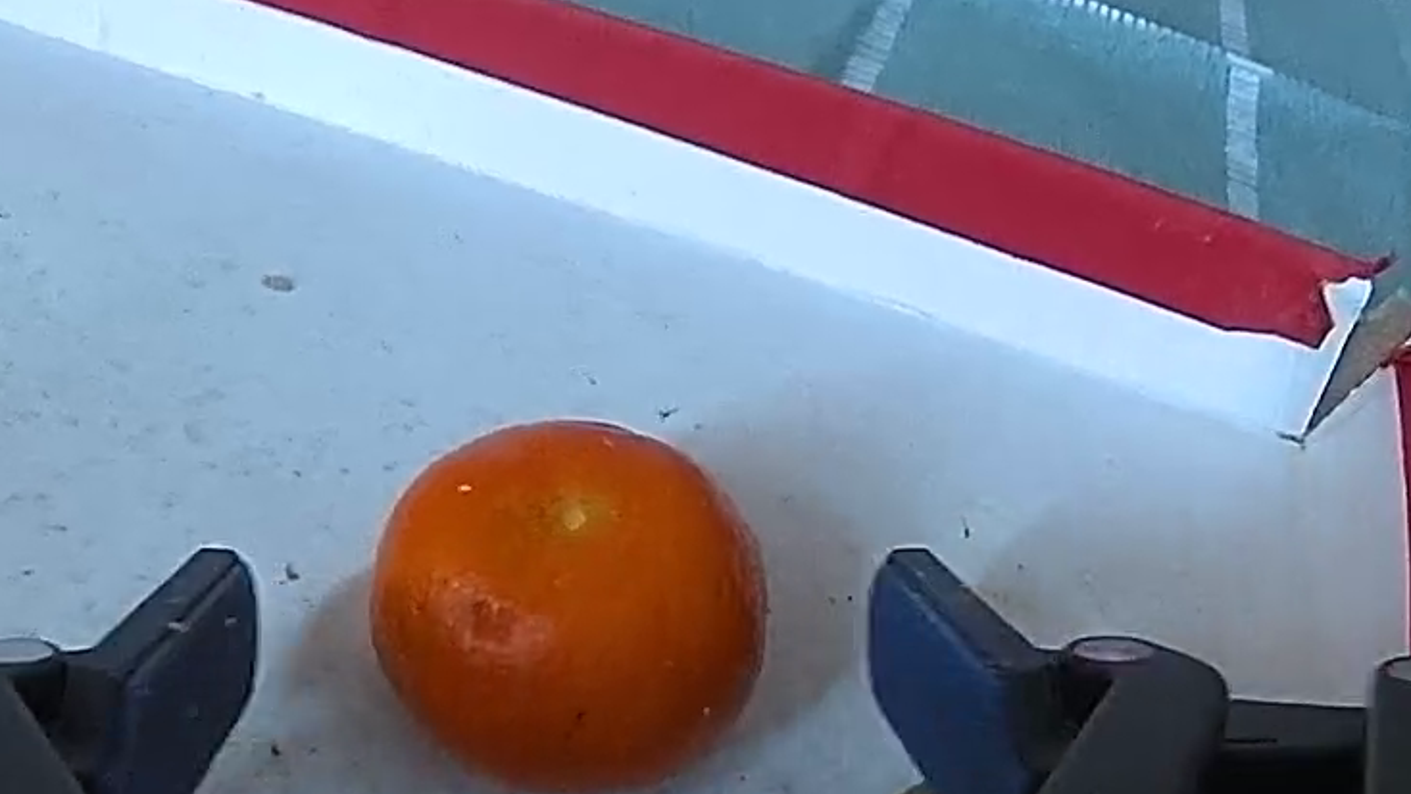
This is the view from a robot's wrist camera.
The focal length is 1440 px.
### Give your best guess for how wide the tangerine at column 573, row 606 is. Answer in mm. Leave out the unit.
44

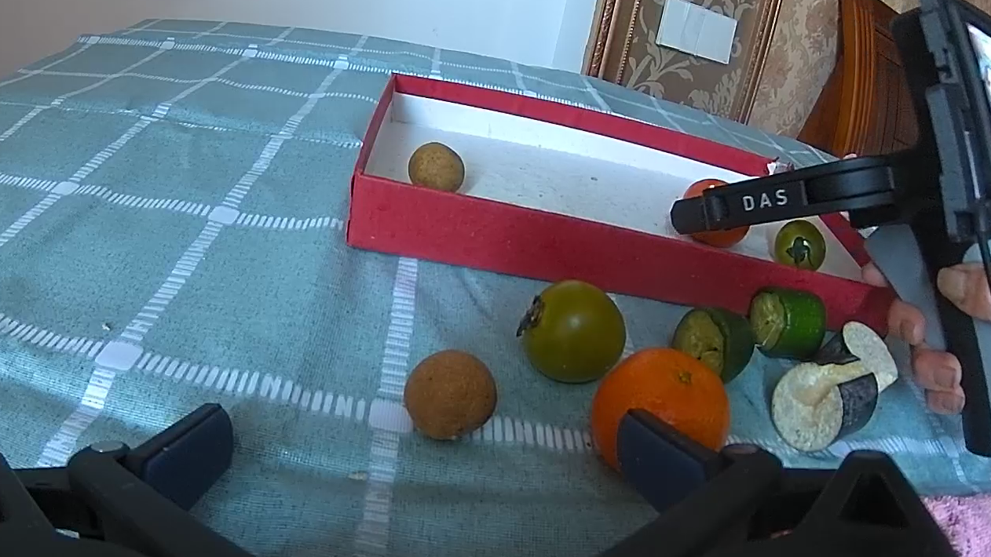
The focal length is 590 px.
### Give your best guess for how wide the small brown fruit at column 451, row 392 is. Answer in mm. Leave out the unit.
26

